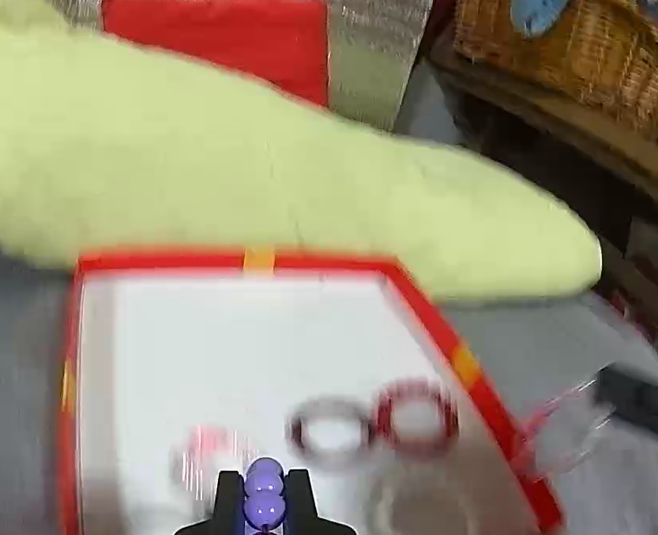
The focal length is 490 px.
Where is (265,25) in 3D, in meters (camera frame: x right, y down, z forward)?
(-0.098, -0.446, 0.803)

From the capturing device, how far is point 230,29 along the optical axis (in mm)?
781

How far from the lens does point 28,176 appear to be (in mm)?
283

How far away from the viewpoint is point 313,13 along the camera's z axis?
0.847m

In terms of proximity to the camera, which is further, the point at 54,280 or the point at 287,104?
the point at 287,104

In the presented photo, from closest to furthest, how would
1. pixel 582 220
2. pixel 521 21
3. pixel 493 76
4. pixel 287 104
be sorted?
pixel 287 104
pixel 521 21
pixel 493 76
pixel 582 220

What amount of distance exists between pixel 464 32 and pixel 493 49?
0.088m

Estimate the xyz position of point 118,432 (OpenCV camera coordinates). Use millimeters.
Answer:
(-114, 88, 235)

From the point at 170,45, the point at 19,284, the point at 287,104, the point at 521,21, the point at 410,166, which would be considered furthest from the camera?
the point at 170,45

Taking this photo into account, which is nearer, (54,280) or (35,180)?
(35,180)

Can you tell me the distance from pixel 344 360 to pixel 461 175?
29.4 centimetres

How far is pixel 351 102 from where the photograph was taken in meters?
0.973

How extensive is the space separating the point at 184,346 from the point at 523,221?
1.239ft

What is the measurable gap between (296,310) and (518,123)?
960 mm

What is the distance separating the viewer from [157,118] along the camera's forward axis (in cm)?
32.8

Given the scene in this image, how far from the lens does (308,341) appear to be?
33.9cm

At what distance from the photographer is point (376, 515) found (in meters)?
0.235

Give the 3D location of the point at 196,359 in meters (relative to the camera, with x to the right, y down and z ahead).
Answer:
(-0.085, 0.058, 0.297)

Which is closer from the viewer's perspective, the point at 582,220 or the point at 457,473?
the point at 457,473

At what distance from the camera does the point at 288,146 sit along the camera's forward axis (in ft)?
1.243

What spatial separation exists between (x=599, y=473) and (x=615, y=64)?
621 millimetres

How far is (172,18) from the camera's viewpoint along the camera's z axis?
745 mm

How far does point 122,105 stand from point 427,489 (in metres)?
0.329
